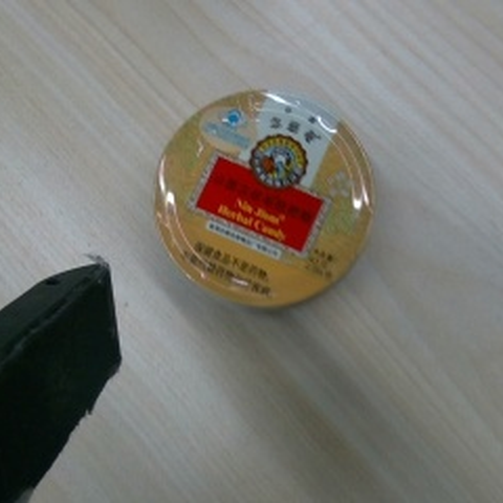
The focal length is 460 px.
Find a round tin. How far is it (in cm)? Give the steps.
Location: (265, 193)
Endpoints: (156, 199), (372, 199)
Apparent size = 372 - 156 = 216 px
Physical size: about 6.7 cm
Distance from the camera = focal length * physical size / apparent size = 460 * 6.7 / 216 = 14.3 cm
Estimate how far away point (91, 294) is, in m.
0.080
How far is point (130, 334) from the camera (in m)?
0.158
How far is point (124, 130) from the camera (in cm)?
16.7
